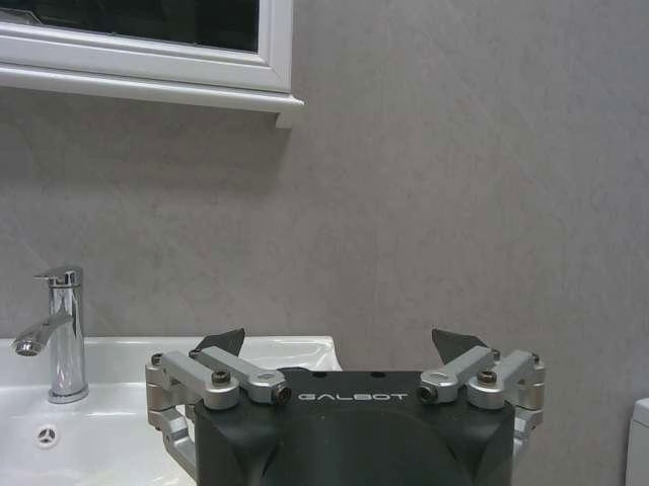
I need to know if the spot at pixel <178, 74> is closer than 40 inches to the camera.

Yep

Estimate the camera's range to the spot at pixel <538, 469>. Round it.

82 centimeters

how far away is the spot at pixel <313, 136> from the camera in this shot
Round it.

69 centimeters

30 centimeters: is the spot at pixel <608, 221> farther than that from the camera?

Yep

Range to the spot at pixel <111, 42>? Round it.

51 centimeters

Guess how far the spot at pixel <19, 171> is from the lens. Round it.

60 centimeters

